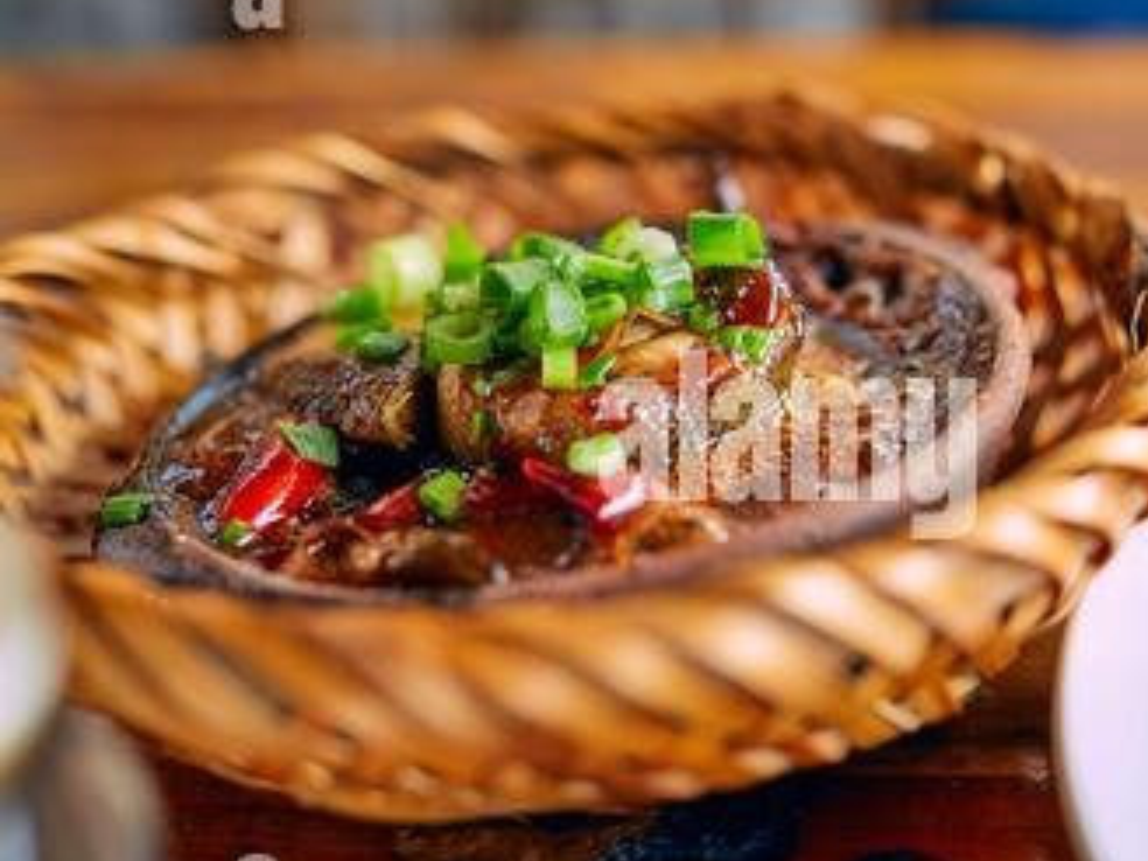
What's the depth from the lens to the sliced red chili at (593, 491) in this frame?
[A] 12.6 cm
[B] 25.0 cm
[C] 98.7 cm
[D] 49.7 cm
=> [D] 49.7 cm
